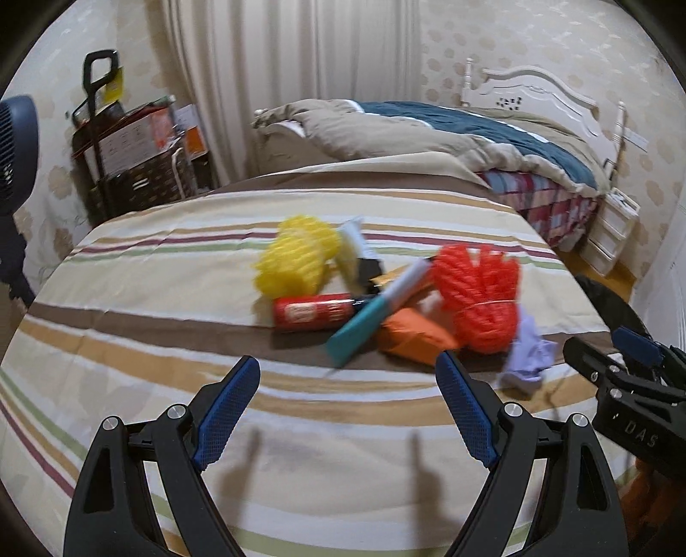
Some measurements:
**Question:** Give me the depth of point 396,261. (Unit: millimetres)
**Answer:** 235

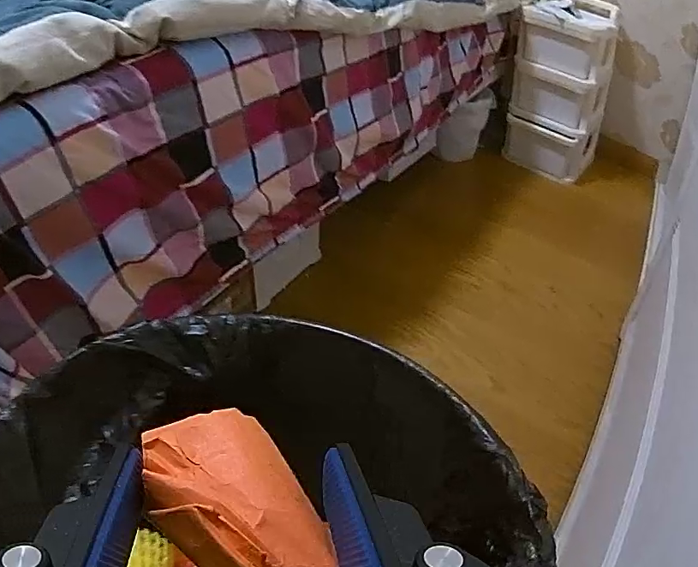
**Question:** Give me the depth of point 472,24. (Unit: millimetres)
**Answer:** 1239

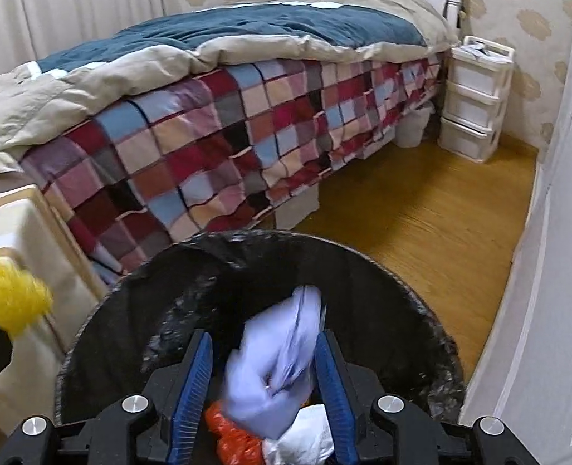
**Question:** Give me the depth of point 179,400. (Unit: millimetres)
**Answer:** 76

